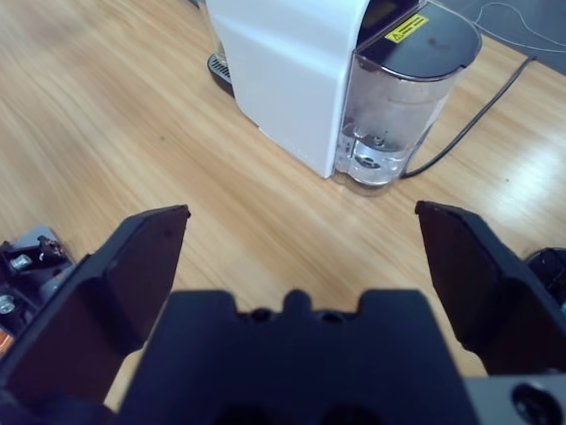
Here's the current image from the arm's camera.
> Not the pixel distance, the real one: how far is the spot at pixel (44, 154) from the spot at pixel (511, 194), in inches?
23.7 in
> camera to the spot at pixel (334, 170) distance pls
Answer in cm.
35.9 cm
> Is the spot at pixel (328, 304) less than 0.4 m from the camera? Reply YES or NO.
YES
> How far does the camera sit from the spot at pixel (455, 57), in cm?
21.9 cm
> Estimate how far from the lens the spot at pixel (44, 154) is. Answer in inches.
16.2 in
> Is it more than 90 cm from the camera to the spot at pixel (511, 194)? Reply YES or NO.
NO
